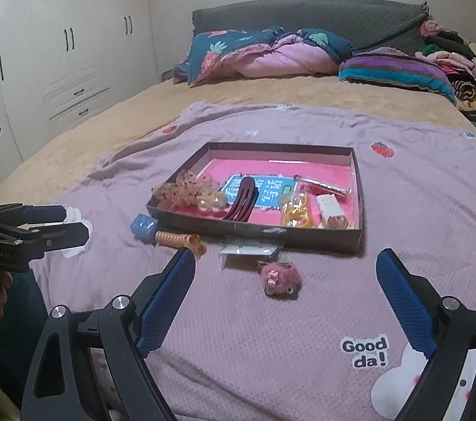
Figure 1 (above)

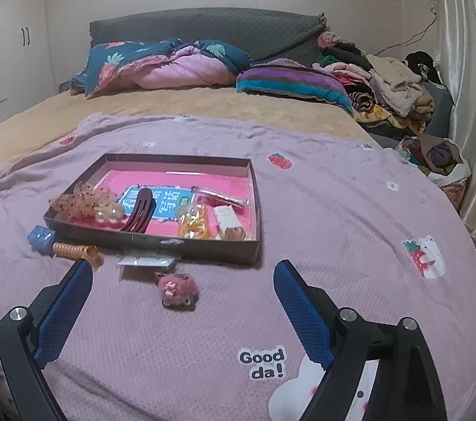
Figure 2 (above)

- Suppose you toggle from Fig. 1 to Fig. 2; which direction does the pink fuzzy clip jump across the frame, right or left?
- left
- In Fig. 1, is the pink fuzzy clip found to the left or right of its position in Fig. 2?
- right
